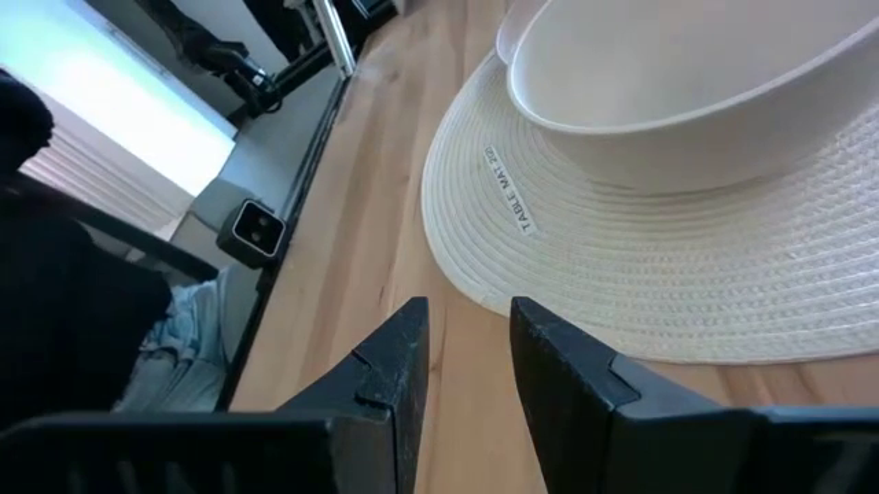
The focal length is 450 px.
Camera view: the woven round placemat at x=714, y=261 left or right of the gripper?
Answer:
Looks like right.
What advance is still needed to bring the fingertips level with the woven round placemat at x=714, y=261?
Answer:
Roughly 68 mm.
